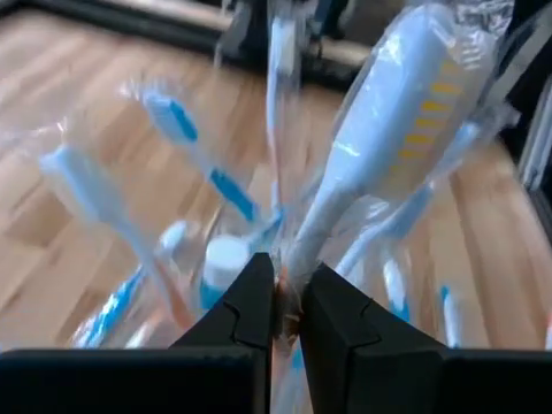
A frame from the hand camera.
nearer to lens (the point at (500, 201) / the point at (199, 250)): the point at (199, 250)
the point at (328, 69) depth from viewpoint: 0.551 m
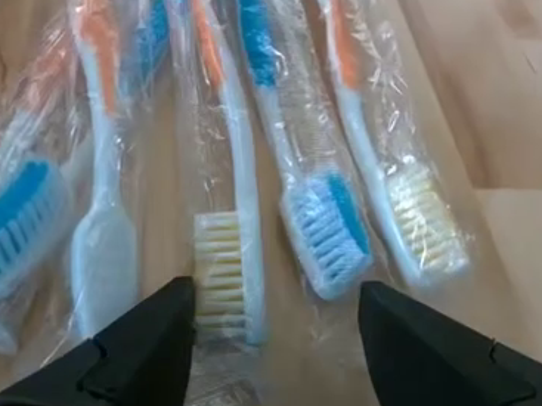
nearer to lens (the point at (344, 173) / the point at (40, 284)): the point at (40, 284)
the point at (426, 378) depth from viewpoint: 0.077 m
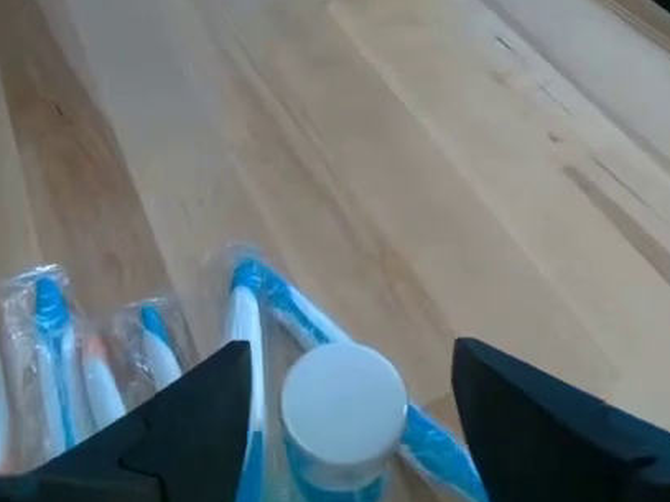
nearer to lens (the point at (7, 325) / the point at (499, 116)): the point at (7, 325)
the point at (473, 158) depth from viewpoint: 0.243 m
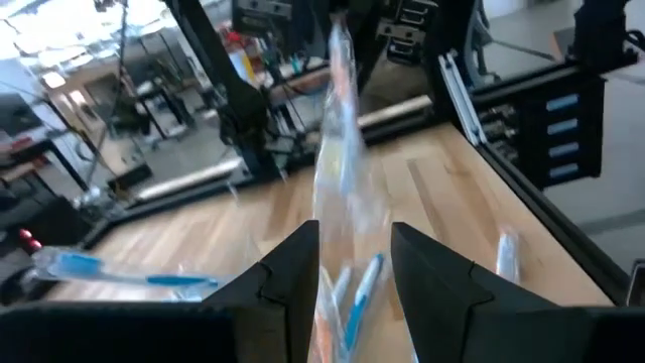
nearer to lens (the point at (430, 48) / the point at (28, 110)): the point at (430, 48)
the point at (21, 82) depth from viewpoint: 3.629 m
